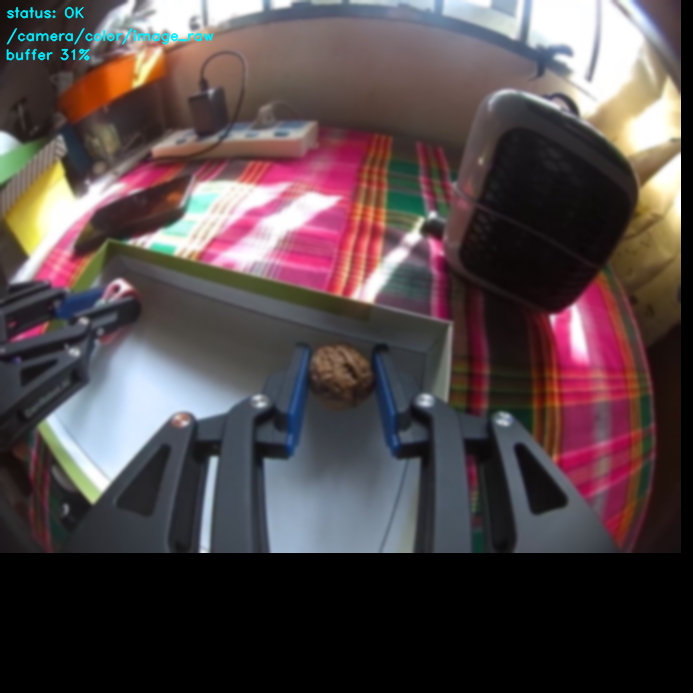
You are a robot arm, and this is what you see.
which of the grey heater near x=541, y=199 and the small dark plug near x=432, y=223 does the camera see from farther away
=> the small dark plug
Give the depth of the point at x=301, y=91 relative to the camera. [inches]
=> 13.6 in
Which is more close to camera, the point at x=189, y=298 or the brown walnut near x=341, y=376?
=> the brown walnut near x=341, y=376
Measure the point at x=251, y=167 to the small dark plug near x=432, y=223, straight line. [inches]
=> 8.0 in
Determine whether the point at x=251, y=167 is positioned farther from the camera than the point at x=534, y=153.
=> yes
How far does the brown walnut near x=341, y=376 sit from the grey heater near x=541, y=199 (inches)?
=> 5.1 in
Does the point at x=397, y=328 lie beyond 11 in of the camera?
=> no
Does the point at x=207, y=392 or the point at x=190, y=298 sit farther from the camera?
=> the point at x=190, y=298
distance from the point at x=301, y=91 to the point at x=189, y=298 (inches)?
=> 15.2 in
